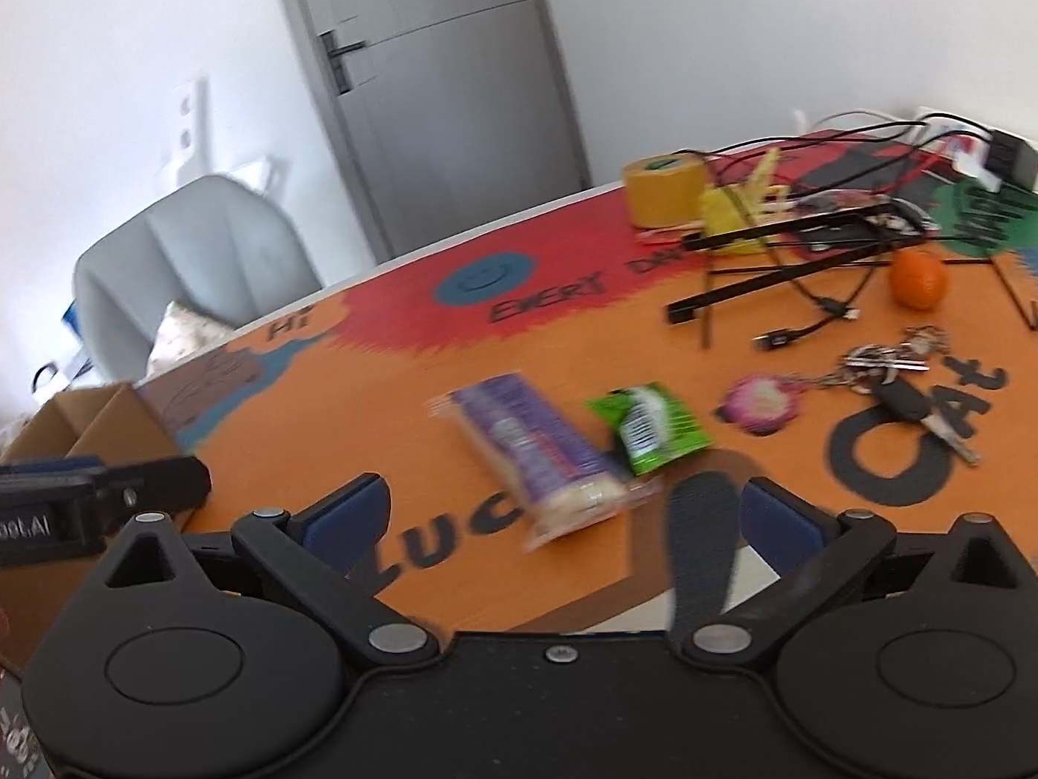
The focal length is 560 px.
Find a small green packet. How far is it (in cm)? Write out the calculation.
Pixel: (649, 427)
Edges: (626, 388), (675, 460)
Apparent size = √((675 - 626)² + (460 - 388)²) = 87 px
True size ≈ 4.3 cm
Depth = focal length × true size / apparent size = 560 × 4.3 / 87 = 27.7 cm
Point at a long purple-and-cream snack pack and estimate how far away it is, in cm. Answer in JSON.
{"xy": [534, 461], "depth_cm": 24.5}
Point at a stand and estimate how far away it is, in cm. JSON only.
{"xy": [782, 280], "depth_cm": 36.3}
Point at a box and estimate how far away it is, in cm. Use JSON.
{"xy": [95, 427], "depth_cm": 23.8}
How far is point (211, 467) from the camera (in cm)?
35.4
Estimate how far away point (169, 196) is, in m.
0.856
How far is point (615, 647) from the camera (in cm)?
5.6
